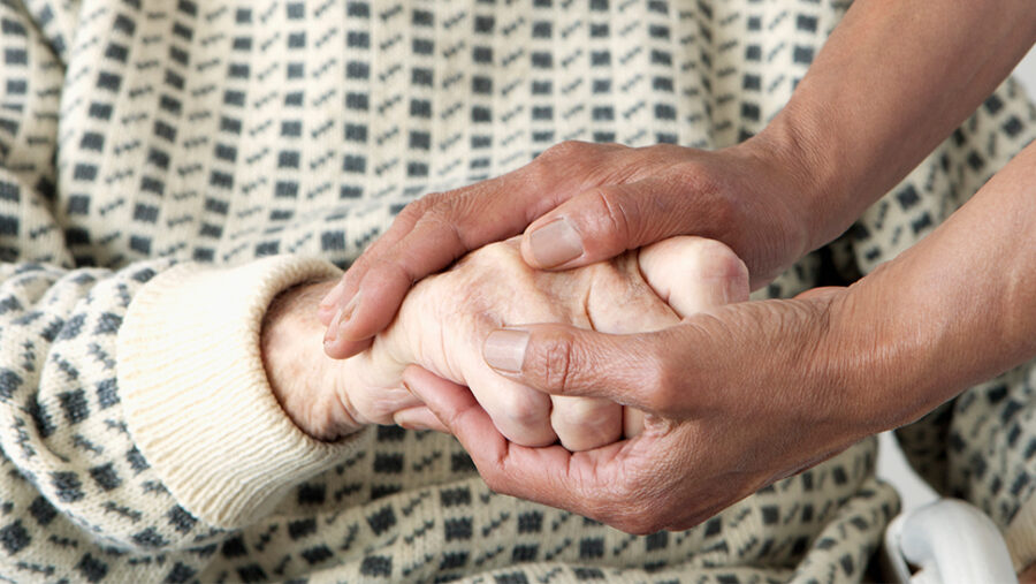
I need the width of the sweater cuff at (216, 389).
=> About 9.5 cm
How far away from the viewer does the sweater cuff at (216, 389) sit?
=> About 53.5 cm
